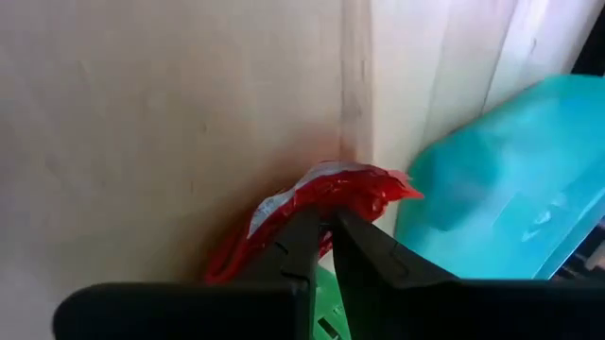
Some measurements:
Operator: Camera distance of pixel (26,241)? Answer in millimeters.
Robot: 70 millimeters
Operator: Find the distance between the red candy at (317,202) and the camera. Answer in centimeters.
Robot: 10.4 centimeters
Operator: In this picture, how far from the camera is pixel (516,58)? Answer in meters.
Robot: 0.171 meters
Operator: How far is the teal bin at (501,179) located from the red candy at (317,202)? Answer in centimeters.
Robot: 9.0 centimeters
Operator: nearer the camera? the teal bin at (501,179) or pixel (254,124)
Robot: Pixel (254,124)
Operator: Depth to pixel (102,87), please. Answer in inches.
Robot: 2.5 inches
